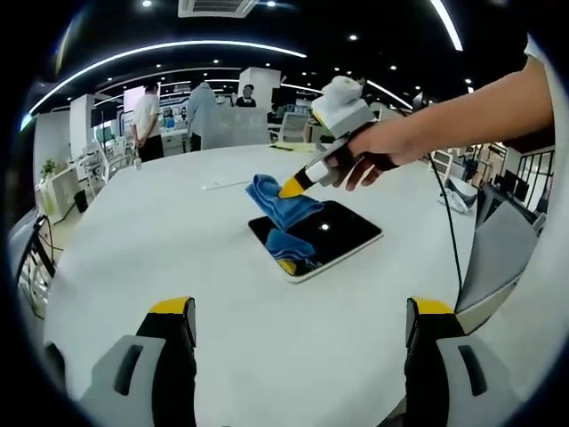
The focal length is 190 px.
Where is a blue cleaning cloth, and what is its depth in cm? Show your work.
Position in the image: (285, 213)
Opposite edges: (247, 187), (304, 218)
Span in pixels = sqrt((304 - 247)^2 + (218 - 187)^2) = 65 px
Actual span: about 10.4 cm
Depth = focal length * actual span / span in pixels = 190 * 10.4 / 65 = 30.4 cm
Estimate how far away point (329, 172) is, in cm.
23.5
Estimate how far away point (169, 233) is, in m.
0.30
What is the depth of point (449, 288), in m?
0.23
